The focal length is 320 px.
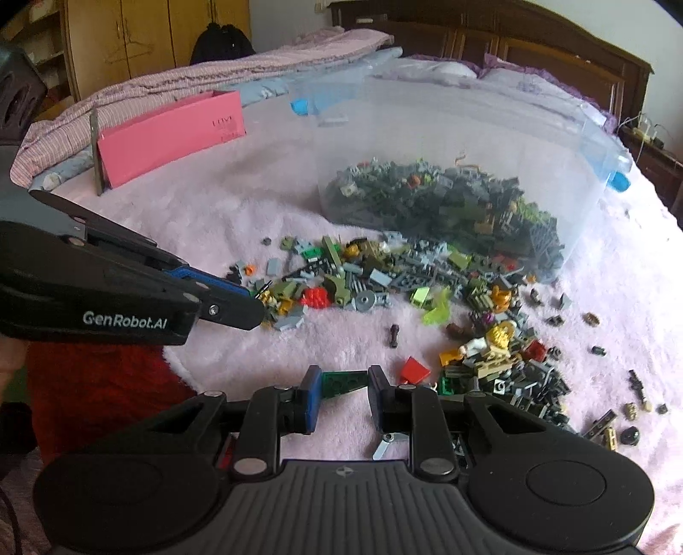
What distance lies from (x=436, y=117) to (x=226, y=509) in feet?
0.77

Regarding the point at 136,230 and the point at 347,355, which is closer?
the point at 347,355

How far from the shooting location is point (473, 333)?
20.6cm

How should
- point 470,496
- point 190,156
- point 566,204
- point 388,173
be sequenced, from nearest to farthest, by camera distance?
point 470,496, point 566,204, point 388,173, point 190,156

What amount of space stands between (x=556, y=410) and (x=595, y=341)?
96 millimetres

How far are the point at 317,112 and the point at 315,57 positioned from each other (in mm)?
1260

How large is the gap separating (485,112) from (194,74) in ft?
3.25

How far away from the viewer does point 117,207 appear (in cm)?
37.1

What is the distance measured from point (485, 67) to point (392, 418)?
1924 mm

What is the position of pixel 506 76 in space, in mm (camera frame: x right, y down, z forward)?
(837, -1152, 1196)

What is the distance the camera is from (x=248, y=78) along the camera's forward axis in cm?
89.8

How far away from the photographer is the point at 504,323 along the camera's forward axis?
0.19 meters

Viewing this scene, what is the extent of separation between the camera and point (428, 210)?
0.26m

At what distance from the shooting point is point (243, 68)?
2.818 ft

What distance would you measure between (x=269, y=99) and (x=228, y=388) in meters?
1.09

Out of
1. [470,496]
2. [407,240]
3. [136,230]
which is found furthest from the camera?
[136,230]

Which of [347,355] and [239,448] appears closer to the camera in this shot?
[239,448]

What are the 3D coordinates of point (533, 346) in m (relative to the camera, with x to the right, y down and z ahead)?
(0.122, 0.032, 0.179)

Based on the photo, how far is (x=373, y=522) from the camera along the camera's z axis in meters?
0.04

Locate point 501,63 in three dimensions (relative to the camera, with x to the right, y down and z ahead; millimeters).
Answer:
(857, -1287, 1228)

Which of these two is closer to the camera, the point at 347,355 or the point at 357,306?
the point at 347,355

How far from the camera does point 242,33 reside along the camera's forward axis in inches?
74.29

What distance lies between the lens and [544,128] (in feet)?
0.51
